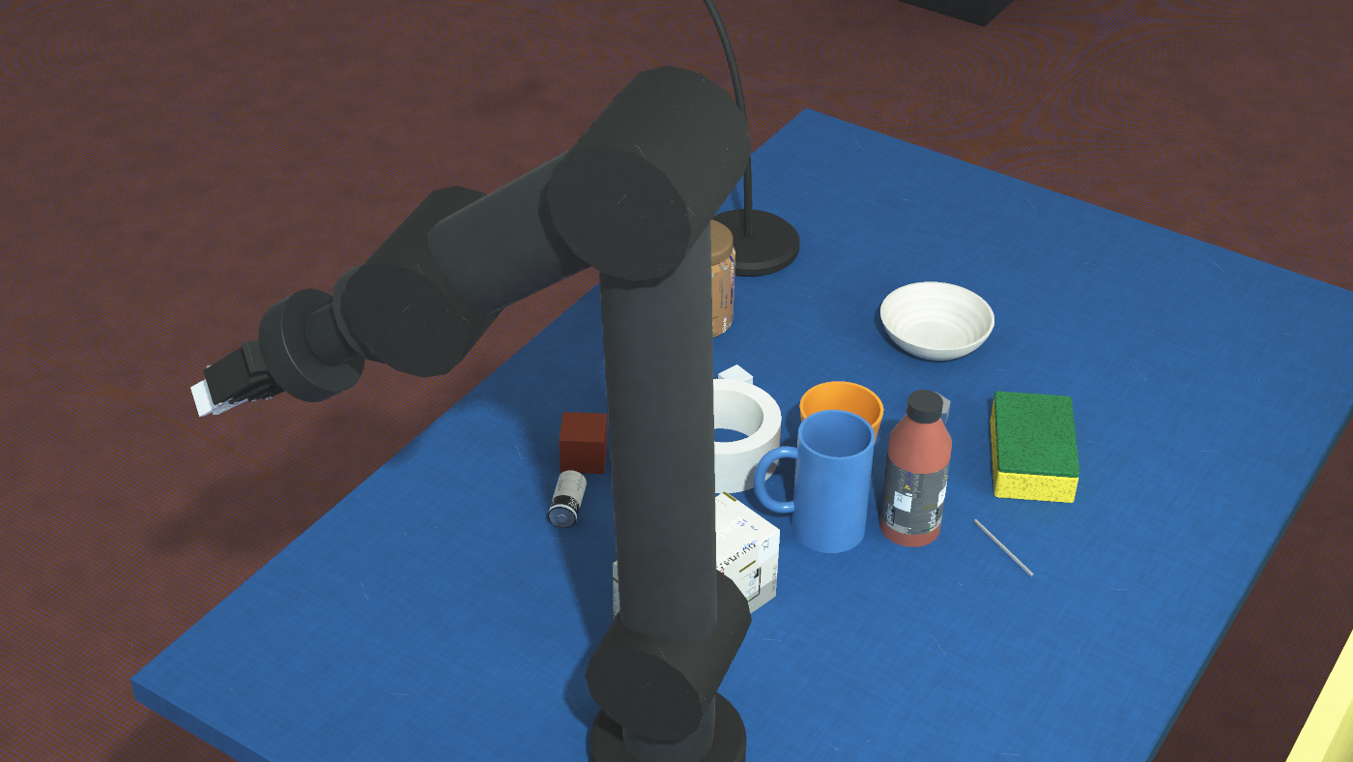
From the spot at pixel column 564, row 483, how far is the bottle seen at column 916, row 473, in feet? No need to be exact.
=> Approximately 1 foot.
I need to know if the bottle seen at column 916, row 473 is closer than 8 feet to the camera. True or false?
=> True.
Please report the distance between the lens and the mug seen at column 825, row 481. In feet, please. No need to be exact.
=> Somewhere near 5 feet.
Camera distance of the spot at pixel column 458, row 369, in feet? No need to be exact.
=> The camera is 10 feet from the spot at pixel column 458, row 369.
What is the depth value of the bowl seen at column 936, row 320, in feet? No need to be exact.
=> Looks like 6 feet.
